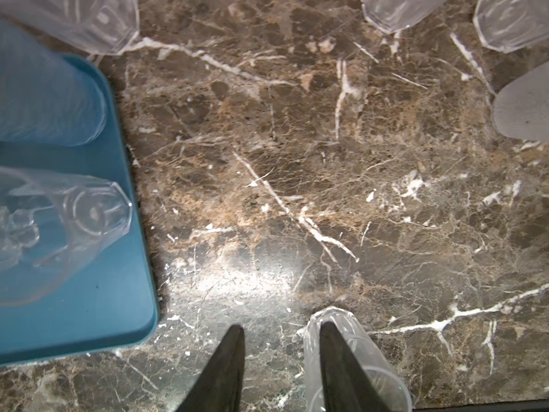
As the wrist camera sees it, which direction, right or left, brings the gripper toward contact with the blue tumbler at pixel (23, 96)? Answer: Left
Would the test x > width / 2 evaluate to true for the teal-blue tray at pixel (98, 313)? Answer: No
Suppose the image is mirrored across its vertical midline. Is the blue tumbler at pixel (23, 96) then left or right of centre? Answer: Right
Does the teal-blue tray at pixel (98, 313) appear somewhere other than right of the photo's centre? Answer: Yes
